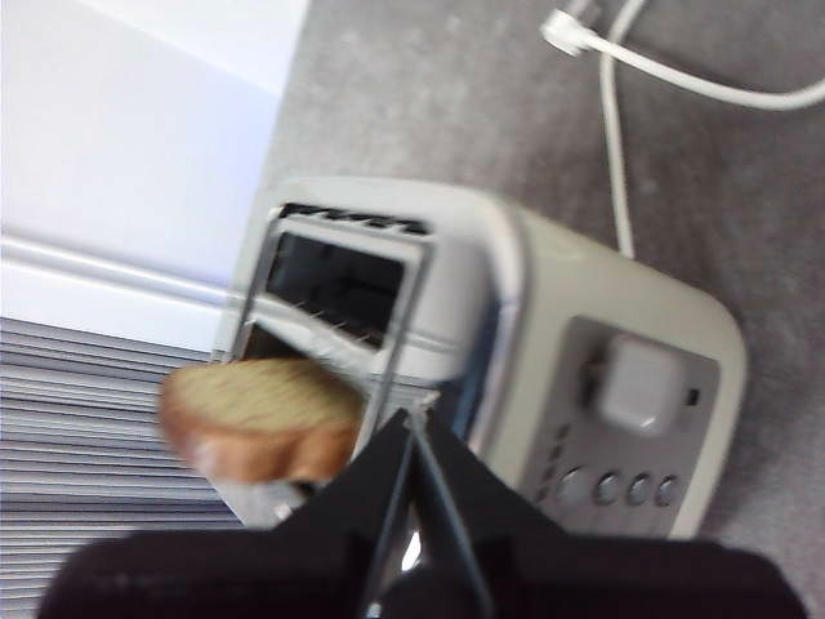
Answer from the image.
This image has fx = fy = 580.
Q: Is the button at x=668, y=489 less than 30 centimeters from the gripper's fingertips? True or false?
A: True.
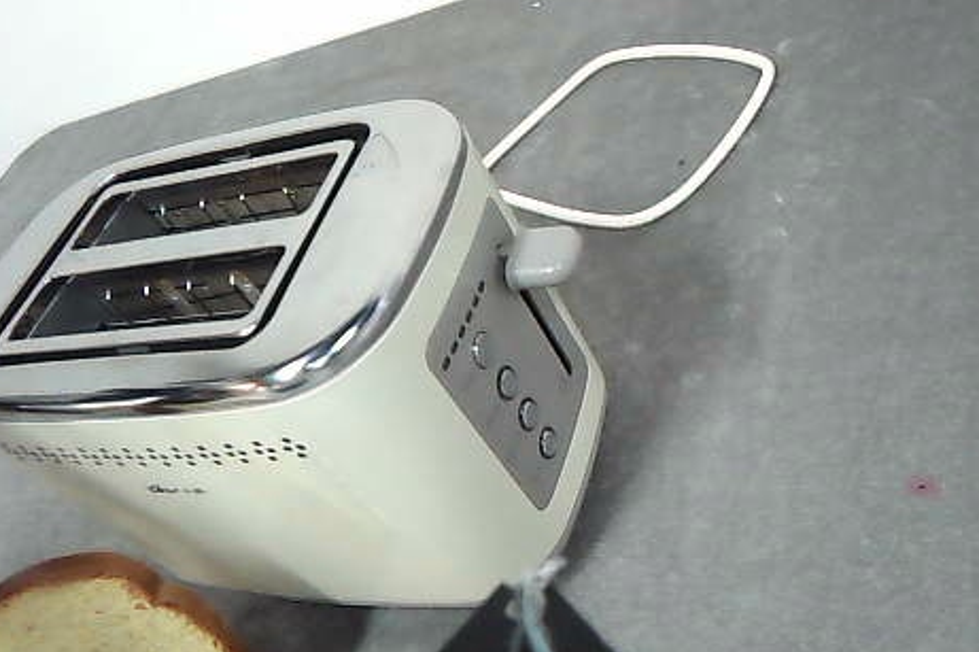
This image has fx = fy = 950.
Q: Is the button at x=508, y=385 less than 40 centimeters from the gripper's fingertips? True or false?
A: True.
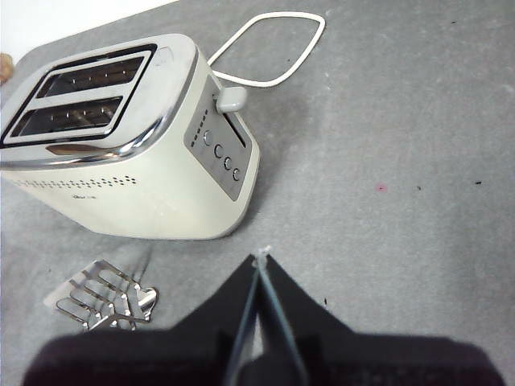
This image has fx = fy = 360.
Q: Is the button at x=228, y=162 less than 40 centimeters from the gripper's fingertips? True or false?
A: True.
